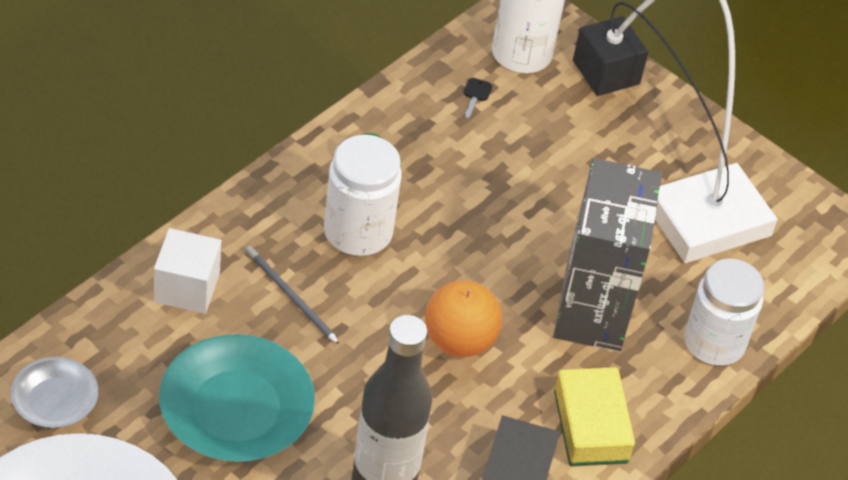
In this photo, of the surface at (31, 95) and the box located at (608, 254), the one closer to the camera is the box located at (608, 254).
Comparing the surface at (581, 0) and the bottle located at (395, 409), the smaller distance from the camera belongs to the bottle located at (395, 409).
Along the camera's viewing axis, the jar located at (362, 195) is 2.10 m out.
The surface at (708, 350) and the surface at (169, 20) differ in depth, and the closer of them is the surface at (708, 350).
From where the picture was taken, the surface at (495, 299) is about 2.09 m away.
